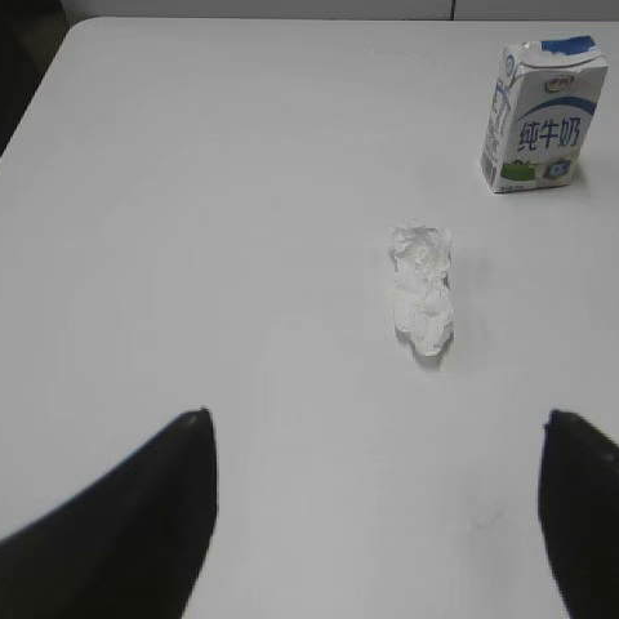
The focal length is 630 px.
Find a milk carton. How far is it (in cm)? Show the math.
Pixel: (542, 116)
Edges: (523, 189), (560, 40)
Size in pixels = sqrt((560 - 523)**2 + (189 - 40)**2) = 154 px
Real size ~ 10.8 cm
Depth = focal length * real size / size in pixels = 630 * 10.8 / 154 = 44.2 cm
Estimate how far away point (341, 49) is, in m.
0.623
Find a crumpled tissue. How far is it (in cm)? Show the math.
Pixel: (419, 285)
Edges: (393, 293), (449, 291)
Size in pixels = sqrt((449 - 393)**2 + (293 - 291)**2) = 56 px
Real size ~ 3.7 cm
Depth = focal length * real size / size in pixels = 630 * 3.7 / 56 = 41.6 cm
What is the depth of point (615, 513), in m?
0.088
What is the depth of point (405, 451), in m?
0.357
